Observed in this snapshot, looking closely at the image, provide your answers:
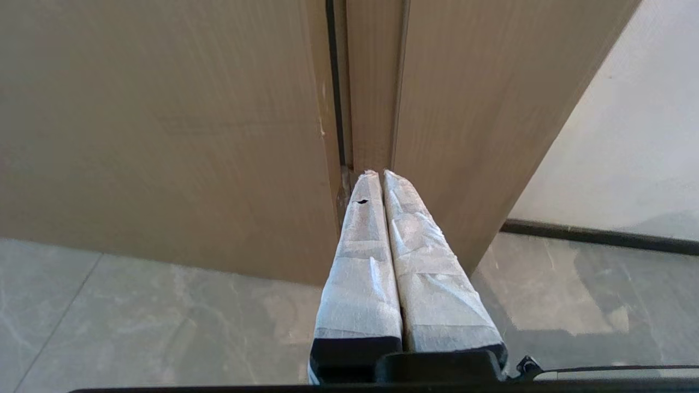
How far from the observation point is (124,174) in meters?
0.514

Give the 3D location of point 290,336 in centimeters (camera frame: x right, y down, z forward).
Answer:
(-12.5, 27.3, 72.4)

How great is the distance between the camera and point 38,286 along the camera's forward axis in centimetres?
80.5

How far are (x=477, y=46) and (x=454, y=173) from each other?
7.46 inches

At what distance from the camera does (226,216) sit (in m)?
0.568

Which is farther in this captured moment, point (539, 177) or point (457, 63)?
point (539, 177)

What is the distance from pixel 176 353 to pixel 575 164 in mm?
853

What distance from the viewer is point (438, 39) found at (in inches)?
12.79

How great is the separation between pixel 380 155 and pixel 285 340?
44.9cm

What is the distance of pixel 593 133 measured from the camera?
59.5 cm

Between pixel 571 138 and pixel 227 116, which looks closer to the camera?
pixel 227 116

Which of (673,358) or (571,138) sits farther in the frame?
(673,358)

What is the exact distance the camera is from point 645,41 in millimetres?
460

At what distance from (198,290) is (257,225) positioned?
31.0cm

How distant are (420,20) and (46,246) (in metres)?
1.010

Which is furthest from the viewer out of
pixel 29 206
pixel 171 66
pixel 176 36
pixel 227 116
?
pixel 29 206

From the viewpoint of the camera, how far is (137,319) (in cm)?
74.4

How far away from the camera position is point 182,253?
0.747m

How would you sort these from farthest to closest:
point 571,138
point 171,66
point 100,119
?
point 571,138 > point 100,119 > point 171,66

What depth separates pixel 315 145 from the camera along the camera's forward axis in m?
0.390

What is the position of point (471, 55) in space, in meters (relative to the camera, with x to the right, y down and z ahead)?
(0.113, -0.139, 0.333)

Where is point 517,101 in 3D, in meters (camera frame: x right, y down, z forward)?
(0.172, -0.106, 0.367)

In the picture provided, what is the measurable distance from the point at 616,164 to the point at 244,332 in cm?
78.4
